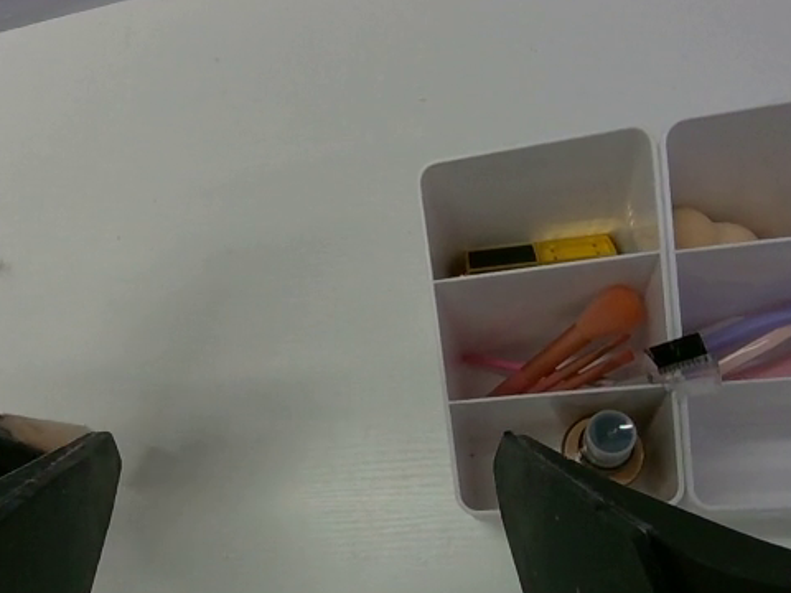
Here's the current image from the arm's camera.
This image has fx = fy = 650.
Q: If the camera were pointing due north, would the upright bottle near [605, 440] be east or west of the lilac stick near [753, 326]?
A: west
Q: Scanning the picture left to right like English text, which would you reach first, the lilac stick near [753, 326] or the upright bottle near [605, 440]?
A: the upright bottle
Q: Viewed upside down, would the lilac stick near [753, 326] look lower in the photo than the peach sponge near [712, 228]?
A: no
